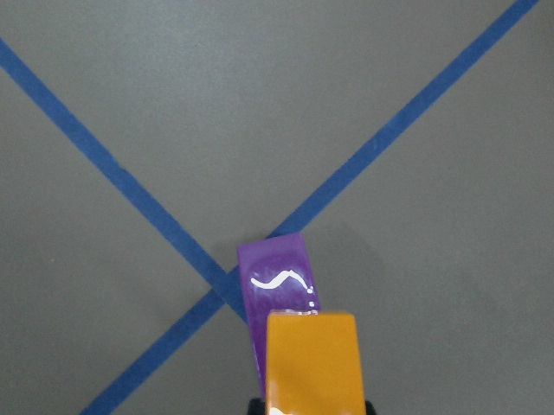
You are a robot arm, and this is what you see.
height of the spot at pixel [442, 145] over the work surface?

around 0.0 cm

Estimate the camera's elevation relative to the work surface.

around 20.3 cm

